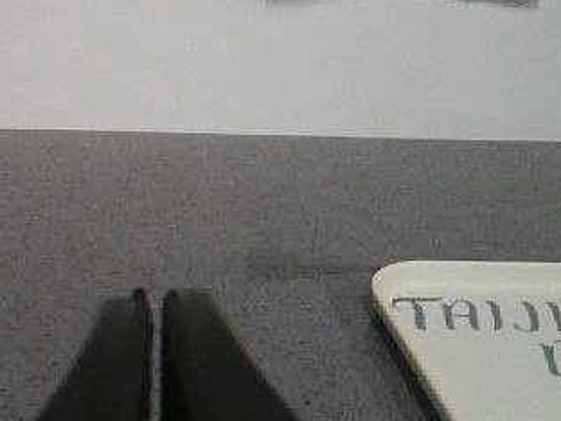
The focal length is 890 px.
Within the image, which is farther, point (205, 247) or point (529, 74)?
point (529, 74)

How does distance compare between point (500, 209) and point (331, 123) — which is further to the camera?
point (331, 123)

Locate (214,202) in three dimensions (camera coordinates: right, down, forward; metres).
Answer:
(-0.040, -0.005, 0.549)

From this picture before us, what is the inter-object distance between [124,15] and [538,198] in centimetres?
31.1

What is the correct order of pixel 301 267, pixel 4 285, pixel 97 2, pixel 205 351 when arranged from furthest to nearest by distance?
pixel 97 2
pixel 301 267
pixel 4 285
pixel 205 351

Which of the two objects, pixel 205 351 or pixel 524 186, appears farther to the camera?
pixel 524 186

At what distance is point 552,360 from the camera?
412mm

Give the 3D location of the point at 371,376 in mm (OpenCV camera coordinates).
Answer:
(36, 68, 385)

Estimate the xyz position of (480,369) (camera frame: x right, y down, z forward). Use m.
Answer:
(0.082, 0.066, 0.396)

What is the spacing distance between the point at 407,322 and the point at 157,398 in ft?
0.56

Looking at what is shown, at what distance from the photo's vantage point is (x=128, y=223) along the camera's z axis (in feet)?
1.64

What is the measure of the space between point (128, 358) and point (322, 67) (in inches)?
23.69

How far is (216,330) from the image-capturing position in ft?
0.34

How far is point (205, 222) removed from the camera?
0.52m

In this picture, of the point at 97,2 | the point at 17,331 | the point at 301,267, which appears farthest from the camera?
the point at 97,2

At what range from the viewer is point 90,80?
645 millimetres

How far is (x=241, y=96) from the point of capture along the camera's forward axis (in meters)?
0.68

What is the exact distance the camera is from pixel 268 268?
469 millimetres

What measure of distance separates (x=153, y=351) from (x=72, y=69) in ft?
1.34

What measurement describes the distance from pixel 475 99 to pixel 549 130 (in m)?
0.07

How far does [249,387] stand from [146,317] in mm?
19

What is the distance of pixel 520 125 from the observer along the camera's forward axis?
0.74 meters

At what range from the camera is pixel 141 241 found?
481 mm
